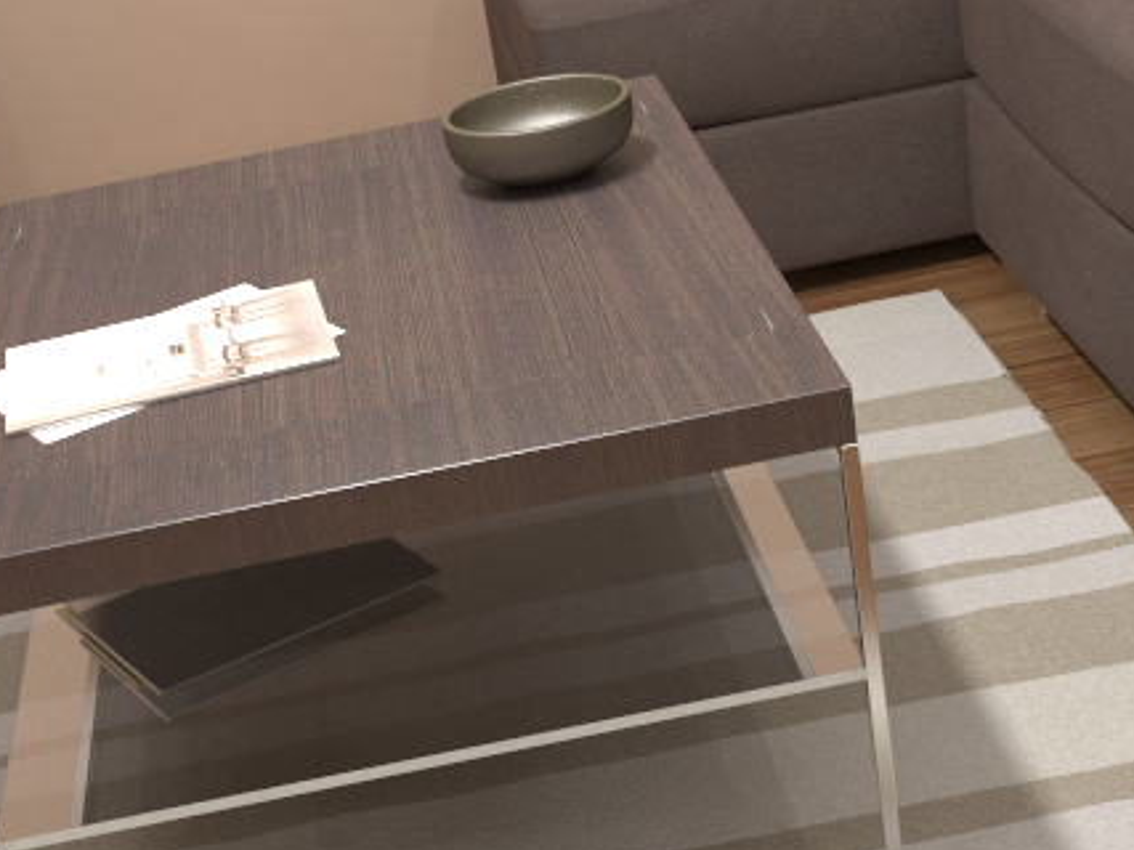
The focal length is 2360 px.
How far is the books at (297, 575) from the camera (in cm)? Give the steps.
Edge pixels: (164, 591), (401, 543)
Physical span ≈ 26.6 cm
Apparent span = √((401 − 164)² + (591 − 543)²) = 242 px
Depth = focal length × physical span / apparent span = 2360 × 26.6 / 242 = 259.4 cm
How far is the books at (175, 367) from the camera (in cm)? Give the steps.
Edge pixels: (0, 403), (324, 314)
Physical span ≈ 35.7 cm
Apparent span = √((324 − 0)² + (403 − 314)²) = 336 px
Depth = focal length × physical span / apparent span = 2360 × 35.7 / 336 = 250.8 cm
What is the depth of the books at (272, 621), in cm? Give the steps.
Edge pixels: (87, 644), (438, 569)
Physical span ≈ 38.5 cm
Apparent span = √((438 − 87)² + (644 − 569)²) = 359 px
Depth = focal length × physical span / apparent span = 2360 × 38.5 / 359 = 253.1 cm
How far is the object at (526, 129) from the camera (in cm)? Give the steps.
Edge pixels: (446, 147), (633, 110)
Physical span ≈ 21.9 cm
Apparent span = √((633 − 446)² + (147 − 110)²) = 191 px
Depth = focal length × physical span / apparent span = 2360 × 21.9 / 191 = 270.6 cm
